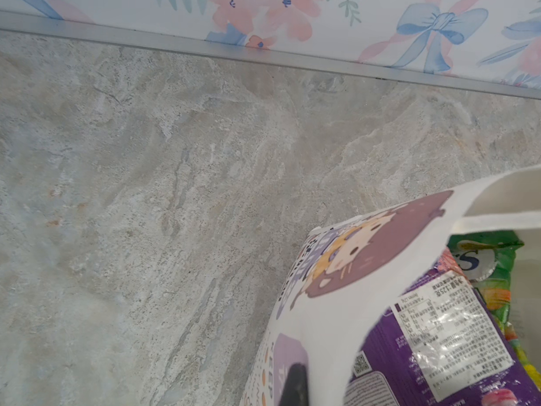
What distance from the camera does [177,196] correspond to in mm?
344

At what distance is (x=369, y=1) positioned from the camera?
0.387 meters

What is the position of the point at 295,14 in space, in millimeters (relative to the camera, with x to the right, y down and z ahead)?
(37, -236, 400)

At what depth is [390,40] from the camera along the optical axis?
1.461 feet

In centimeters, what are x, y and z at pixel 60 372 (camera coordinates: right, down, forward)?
(-17.5, 13.6, 28.1)

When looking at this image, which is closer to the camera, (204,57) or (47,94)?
(47,94)

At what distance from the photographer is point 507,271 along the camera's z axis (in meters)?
0.179

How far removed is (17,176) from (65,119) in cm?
6.9

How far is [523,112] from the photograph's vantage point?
20.69 inches

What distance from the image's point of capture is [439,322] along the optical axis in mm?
163

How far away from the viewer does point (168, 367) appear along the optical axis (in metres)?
0.294

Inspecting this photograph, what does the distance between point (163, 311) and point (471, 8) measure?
550 millimetres

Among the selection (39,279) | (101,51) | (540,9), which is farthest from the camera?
(540,9)

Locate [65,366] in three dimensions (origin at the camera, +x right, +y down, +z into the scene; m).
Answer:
(-0.173, 0.132, 0.283)

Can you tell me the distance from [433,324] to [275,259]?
199 mm

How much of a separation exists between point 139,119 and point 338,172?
24.4 centimetres

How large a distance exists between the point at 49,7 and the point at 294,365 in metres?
0.463

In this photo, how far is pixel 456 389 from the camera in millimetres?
156

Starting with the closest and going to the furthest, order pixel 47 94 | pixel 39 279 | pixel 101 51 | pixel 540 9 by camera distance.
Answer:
pixel 39 279 < pixel 47 94 < pixel 101 51 < pixel 540 9

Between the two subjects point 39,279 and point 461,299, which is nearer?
point 461,299

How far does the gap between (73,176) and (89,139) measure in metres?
0.041

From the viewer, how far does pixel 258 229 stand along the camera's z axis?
0.349 meters

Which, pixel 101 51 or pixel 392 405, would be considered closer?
pixel 392 405
